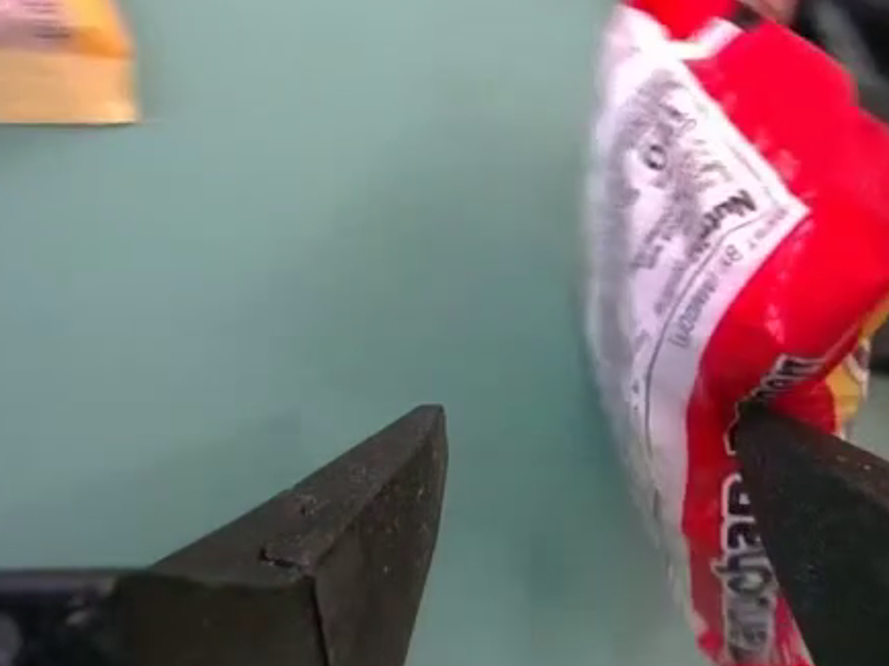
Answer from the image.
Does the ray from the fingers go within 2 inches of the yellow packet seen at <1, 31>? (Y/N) N
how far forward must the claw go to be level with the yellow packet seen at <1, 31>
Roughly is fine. Close to 1 inch.
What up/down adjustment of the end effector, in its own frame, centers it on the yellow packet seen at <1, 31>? It's 2.5 inches up in the gripper's frame.
